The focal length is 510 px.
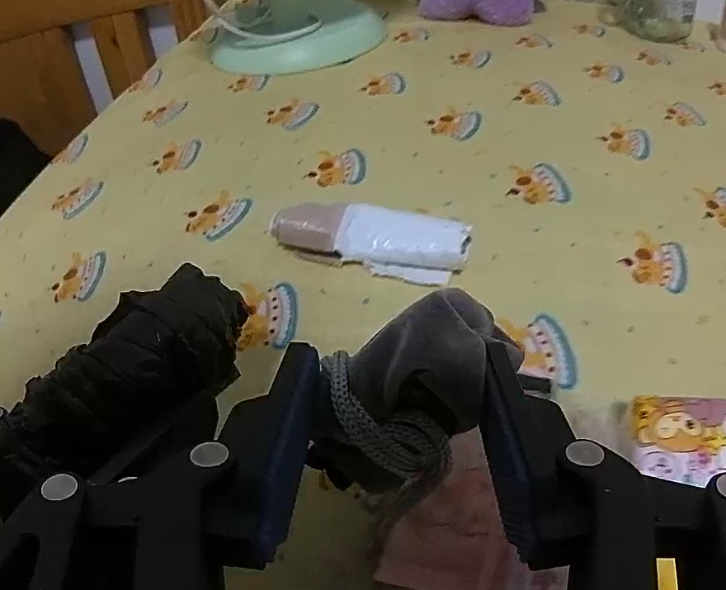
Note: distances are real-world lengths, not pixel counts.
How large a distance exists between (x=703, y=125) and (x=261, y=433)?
370mm

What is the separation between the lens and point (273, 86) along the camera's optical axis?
0.38 metres

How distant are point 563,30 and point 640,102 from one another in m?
0.16

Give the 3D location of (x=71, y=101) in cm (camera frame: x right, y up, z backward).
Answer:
(-50.4, 30.8, -71.8)

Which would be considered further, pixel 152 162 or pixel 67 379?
pixel 152 162

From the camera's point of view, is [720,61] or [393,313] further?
[720,61]

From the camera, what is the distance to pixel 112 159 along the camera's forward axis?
0.33m

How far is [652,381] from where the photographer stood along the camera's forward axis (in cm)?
17.8

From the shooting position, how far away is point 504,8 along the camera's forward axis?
428 mm

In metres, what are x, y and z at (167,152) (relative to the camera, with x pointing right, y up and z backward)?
(-0.138, 0.096, -0.328)

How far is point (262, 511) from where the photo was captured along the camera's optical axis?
0.243 feet

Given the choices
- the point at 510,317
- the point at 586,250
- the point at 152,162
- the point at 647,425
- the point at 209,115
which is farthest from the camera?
the point at 209,115

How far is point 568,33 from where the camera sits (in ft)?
1.40

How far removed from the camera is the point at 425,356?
0.11 m

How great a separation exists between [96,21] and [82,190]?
49.2cm

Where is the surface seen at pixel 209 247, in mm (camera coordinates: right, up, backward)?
(-80, 23, -256)

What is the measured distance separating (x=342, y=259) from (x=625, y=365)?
0.13 m

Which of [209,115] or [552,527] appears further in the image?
[209,115]

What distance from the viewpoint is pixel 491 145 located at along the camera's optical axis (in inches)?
11.75

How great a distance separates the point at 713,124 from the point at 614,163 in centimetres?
11.9

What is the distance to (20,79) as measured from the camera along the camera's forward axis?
0.69 metres

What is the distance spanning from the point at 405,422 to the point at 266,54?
38.4 centimetres

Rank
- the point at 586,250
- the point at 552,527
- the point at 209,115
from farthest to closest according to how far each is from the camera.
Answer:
the point at 209,115, the point at 586,250, the point at 552,527
